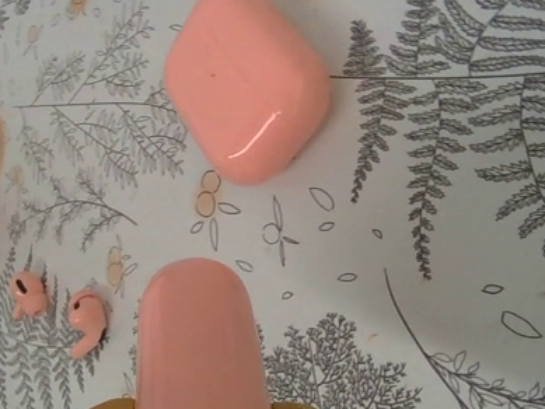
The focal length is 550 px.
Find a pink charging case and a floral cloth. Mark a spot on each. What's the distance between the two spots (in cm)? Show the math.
Pink charging case: pixel (248, 84), depth ~ 14.9 cm
Floral cloth: pixel (444, 266), depth ~ 13.1 cm
Difference in the image plane ~ 6.6 cm
Depth difference = 14.9 - 13.1 = 1.8 cm
Distance = sqrt(difference in the image plane**2 + depth difference**2) = sqrt(6.6**2 + 1.8**2) = 6.8 cm
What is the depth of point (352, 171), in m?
0.15
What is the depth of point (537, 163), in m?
0.12
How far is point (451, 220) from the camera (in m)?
0.13
